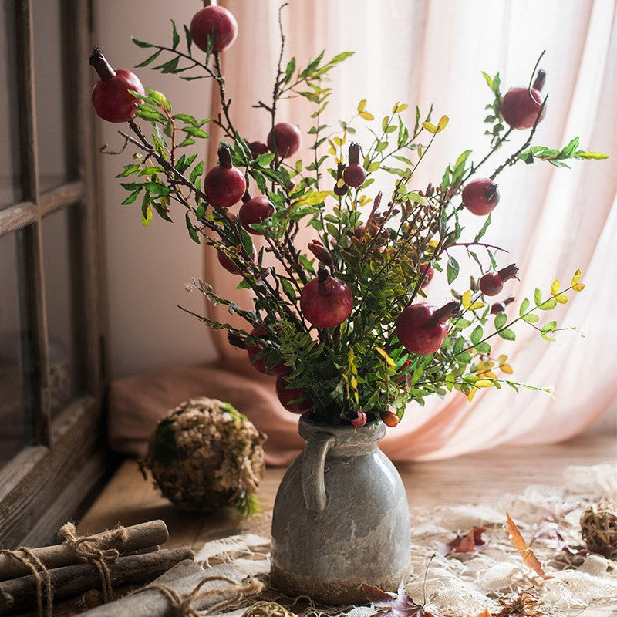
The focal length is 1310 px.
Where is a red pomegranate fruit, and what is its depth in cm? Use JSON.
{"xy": [114, 90], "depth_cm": 133.3}
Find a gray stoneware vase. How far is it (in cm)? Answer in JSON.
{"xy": [340, 517], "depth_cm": 150.7}
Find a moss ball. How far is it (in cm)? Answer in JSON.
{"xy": [207, 457], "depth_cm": 181.3}
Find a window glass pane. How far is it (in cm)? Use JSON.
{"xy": [59, 306], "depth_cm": 197.3}
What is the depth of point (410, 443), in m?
2.089
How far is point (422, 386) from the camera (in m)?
1.517
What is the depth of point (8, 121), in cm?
170.5
